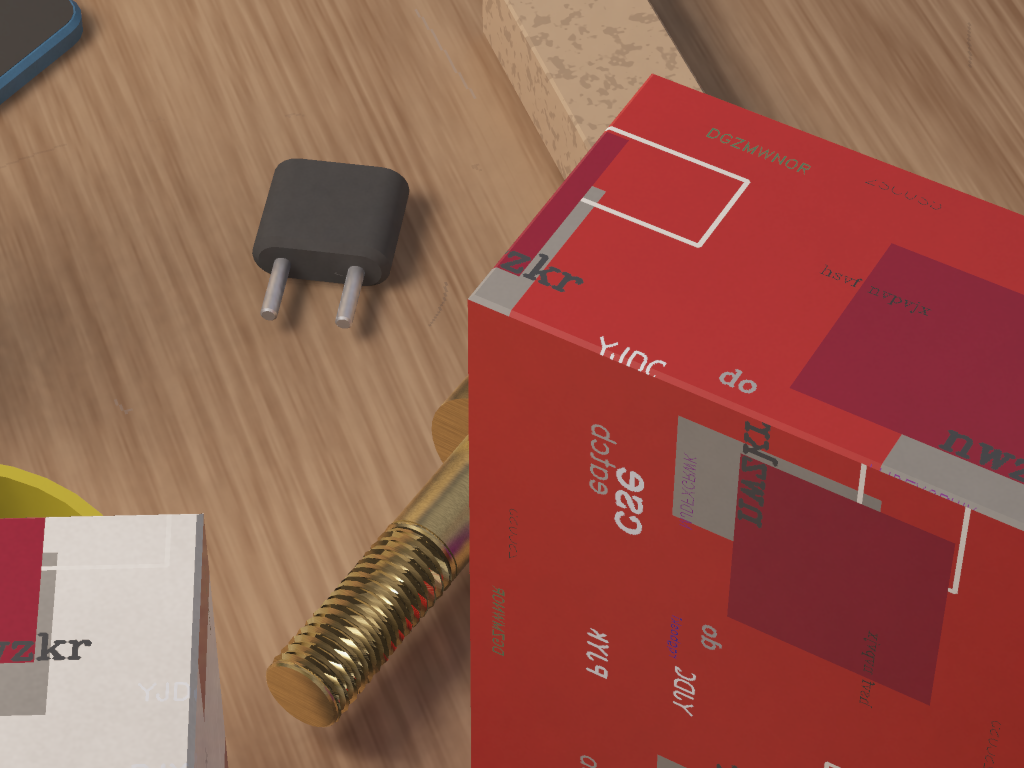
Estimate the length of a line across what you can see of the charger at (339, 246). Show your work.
Physical size ≈ 3.5 cm
Endpoints: (259, 227), (392, 259)
Size in the image = √((392 − 259)² + (259 − 227)²) = 137 px
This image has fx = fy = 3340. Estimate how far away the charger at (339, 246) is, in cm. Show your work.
Depth = focal length × physical size / size in the image = 3340 × 3.5 / 137 = 85.3 cm
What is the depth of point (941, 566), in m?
0.532
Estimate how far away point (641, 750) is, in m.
0.611
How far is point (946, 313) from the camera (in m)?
0.547
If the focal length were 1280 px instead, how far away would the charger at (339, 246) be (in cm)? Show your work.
Depth = focal length × physical size / size in the image = 1280 × 3.5 / 137 = 32.7 cm
